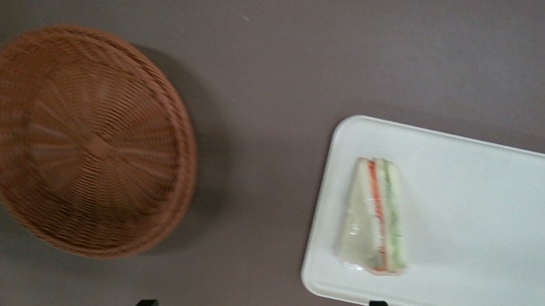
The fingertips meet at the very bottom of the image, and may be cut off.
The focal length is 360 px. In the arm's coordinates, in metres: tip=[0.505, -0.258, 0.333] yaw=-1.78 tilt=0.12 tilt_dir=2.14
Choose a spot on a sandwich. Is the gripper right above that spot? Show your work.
Sandwich: at (377, 218)
Going straight down, the gripper lands at: (303, 169)
Error right in the picture ≈ 0.092 m
Error up in the picture ≈ -0.047 m
Picture right, in the arm's axes = (cos(yaw), sin(yaw)) = (cos(-1.78), sin(-1.78)) = (-0.208, -0.978)
Picture up, in the arm's axes = (-sin(yaw), cos(yaw)) = (0.978, -0.208)
Move = error right × picture right + error up × picture up = 0.092 × (-0.208, -0.978) + (-0.047) × (0.978, -0.208) = (-0.065, -0.080) m
Goal = tip + move = (0.505, -0.258) + (-0.065, -0.080) = (0.440, -0.338) m
Length of the move = √((-0.065)² + (-0.080)²) = 0.103 m
Lined up (within 0.02 m)? 0.103 ≥ 0.02, so no
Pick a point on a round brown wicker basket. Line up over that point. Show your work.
Round brown wicker basket: at (85, 140)
Going straight down, the gripper lands at: (303, 169)
Error right in the picture ≈ -0.294 m
Error up in the picture ≈ 0.041 m
Picture right, in the arm's axes = (cos(yaw), sin(yaw)) = (cos(-1.78), sin(-1.78)) = (-0.208, -0.978)
Picture up, in the arm's axes = (-sin(yaw), cos(yaw)) = (0.978, -0.208)
Move = error right × picture right + error up × picture up = -0.294 × (-0.208, -0.978) + 0.041 × (0.978, -0.208) = (0.101, 0.279) m
Goal = tip + move = (0.505, -0.258) + (0.101, 0.279) = (0.606, 0.021) m
Length of the move = √(0.101² + 0.279²) = 0.297 m
Lined up before the move (within 0.02 m)? 0.297 ≥ 0.02, so no
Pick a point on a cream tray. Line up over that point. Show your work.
Cream tray: at (482, 232)
Going straight down, the gripper lands at: (303, 169)
Error right in the picture ≈ 0.244 m
Error up in the picture ≈ -0.085 m
Picture right, in the arm's axes = (cos(yaw), sin(yaw)) = (cos(-1.78), sin(-1.78)) = (-0.208, -0.978)
Picture up, in the arm's axes = (-sin(yaw), cos(yaw)) = (0.978, -0.208)
Move = error right × picture right + error up × picture up = 0.244 × (-0.208, -0.978) + (-0.085) × (0.978, -0.208) = (-0.134, -0.221) m
Goal = tip + move = (0.505, -0.258) + (-0.134, -0.221) = (0.371, -0.479) m
Length of the move = √((-0.134)² + (-0.221)²) = 0.258 m
Lined up before the move (within 0.02 m)? 0.258 ≥ 0.02, so no
